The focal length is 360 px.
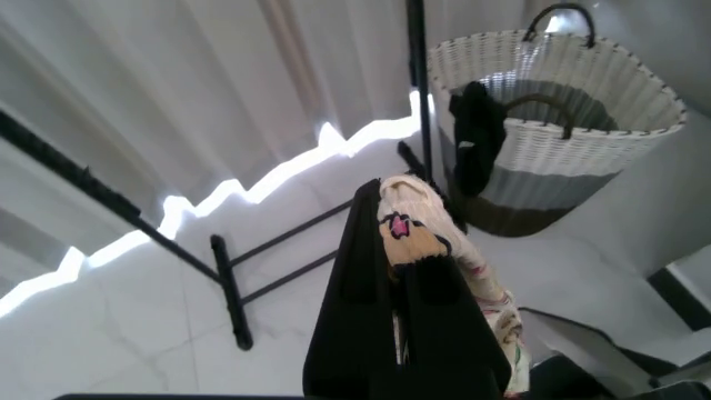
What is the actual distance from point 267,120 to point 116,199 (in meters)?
0.568

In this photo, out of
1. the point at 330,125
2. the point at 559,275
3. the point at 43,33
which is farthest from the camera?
the point at 330,125

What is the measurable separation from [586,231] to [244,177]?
1099 mm

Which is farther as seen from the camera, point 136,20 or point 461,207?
point 461,207

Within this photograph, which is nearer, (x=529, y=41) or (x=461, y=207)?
(x=529, y=41)

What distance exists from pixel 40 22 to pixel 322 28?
2.130 feet

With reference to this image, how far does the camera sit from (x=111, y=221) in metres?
1.231

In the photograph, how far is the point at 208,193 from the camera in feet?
4.275

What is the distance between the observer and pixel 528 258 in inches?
40.53

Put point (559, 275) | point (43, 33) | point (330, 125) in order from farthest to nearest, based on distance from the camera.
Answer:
point (330, 125) → point (559, 275) → point (43, 33)

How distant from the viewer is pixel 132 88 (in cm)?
94.6

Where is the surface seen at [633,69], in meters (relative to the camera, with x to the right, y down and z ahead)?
(0.587, -0.279, 0.754)

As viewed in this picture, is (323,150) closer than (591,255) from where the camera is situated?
No

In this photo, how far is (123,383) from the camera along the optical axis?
1.013 m

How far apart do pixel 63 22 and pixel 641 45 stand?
1.753 metres

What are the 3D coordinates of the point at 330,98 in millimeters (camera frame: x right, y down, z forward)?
(-81, -345, 1201)

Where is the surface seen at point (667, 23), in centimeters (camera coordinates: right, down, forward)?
(103.3, -59.0, 118.9)

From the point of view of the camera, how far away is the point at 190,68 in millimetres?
956

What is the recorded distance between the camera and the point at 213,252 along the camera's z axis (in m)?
1.175

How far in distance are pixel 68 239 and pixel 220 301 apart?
61.9cm

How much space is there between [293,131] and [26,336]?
3.561ft

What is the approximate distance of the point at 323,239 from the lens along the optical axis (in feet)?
3.835

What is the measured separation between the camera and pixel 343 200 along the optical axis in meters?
1.229
